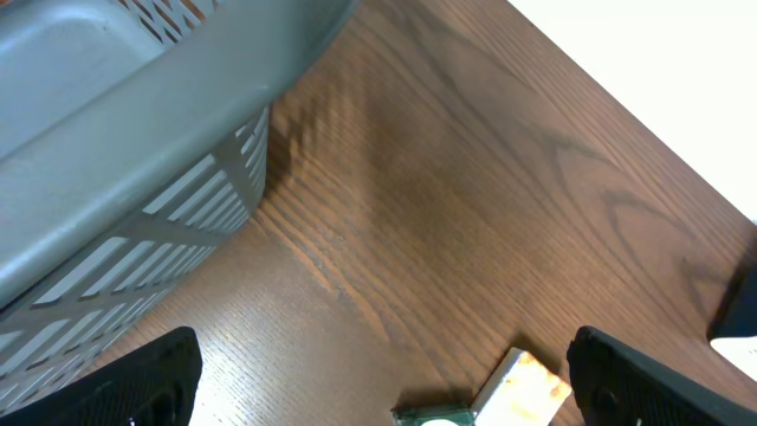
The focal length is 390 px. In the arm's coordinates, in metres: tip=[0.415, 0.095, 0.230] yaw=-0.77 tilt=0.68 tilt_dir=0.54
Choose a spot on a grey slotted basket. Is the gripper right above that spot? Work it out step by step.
Grey slotted basket: pixel (79, 291)
Going straight down, the gripper lands at: (320, 307)
Error right in the image ~ -0.090 m
Error up in the image ~ 0.013 m
Image right, in the arm's axes = (cos(yaw), sin(yaw)) = (cos(-0.77), sin(-0.77)) = (0.718, -0.696)
Image up, in the arm's axes = (-sin(yaw), cos(yaw)) = (0.696, 0.718)
Move = error right * image right + error up * image up = -0.090 * (0.718, -0.696) + 0.013 * (0.696, 0.718) = (-0.056, 0.072) m
Goal = tip + move = (0.415, 0.095) + (-0.056, 0.072) = (0.359, 0.167) m
Length of the move = sqrt((-0.056)**2 + 0.072**2) = 0.091 m
Lined up (within 0.02 m)? 0.091 >= 0.02, so no
